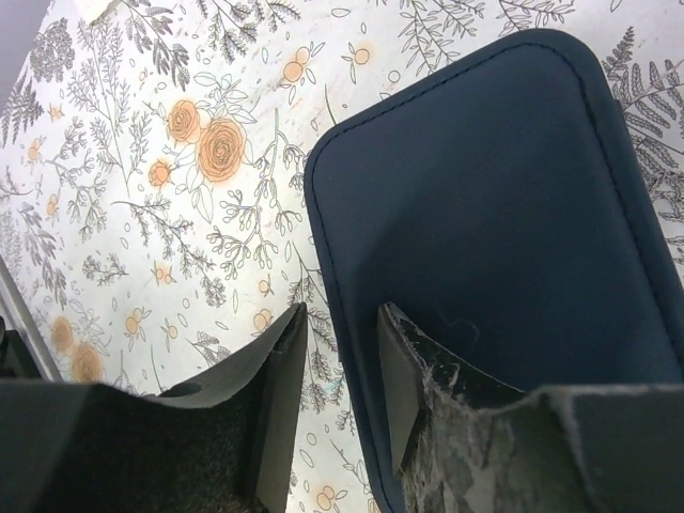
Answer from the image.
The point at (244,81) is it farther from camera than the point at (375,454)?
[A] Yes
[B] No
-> A
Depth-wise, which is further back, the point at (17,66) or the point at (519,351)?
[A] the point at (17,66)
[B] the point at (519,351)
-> A
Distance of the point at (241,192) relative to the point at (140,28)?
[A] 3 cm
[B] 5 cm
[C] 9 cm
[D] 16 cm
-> D
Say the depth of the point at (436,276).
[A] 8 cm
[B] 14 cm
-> B
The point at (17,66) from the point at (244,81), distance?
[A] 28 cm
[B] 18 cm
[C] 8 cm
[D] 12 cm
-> A
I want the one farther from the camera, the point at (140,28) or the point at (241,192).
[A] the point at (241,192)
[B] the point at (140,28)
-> B
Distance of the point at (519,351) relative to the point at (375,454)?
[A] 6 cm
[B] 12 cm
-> A
